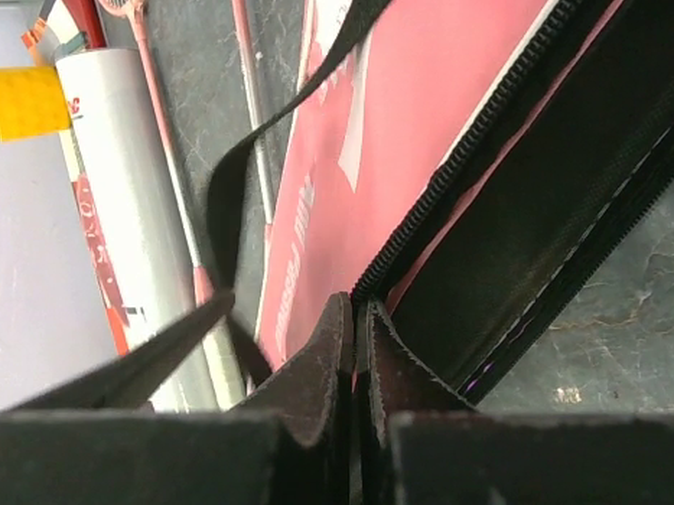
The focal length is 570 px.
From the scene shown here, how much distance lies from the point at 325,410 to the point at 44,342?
2.973 feet

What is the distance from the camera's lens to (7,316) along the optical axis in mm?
844

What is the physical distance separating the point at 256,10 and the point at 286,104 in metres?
0.056

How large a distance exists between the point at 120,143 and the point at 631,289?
1.288 feet

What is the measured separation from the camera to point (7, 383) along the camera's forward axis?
84.0cm

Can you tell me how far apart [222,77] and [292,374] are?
31.2cm

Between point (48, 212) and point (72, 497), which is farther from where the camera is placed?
point (48, 212)

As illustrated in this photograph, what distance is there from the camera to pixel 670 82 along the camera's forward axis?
0.435 ft

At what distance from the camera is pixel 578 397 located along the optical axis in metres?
0.210

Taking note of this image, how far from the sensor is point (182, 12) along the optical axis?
388 mm

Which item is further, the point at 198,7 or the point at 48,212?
the point at 48,212

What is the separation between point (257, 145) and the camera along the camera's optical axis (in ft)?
1.146

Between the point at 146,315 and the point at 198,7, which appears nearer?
the point at 198,7

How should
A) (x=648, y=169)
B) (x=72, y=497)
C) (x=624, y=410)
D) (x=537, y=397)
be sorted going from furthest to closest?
(x=537, y=397) > (x=624, y=410) > (x=648, y=169) > (x=72, y=497)

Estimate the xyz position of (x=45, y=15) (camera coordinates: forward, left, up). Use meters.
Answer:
(0.645, 0.333, 0.272)

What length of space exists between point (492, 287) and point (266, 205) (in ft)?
0.709

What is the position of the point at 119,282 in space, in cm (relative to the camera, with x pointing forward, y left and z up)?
(48.6, 18.3, -2.5)

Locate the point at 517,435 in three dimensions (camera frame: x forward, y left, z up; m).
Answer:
(0.033, -0.011, -0.011)

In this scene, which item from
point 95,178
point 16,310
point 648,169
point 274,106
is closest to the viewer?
point 648,169

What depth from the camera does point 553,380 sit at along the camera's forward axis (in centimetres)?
21.7

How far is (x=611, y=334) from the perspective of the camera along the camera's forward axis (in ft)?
0.624

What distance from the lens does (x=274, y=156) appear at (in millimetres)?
335
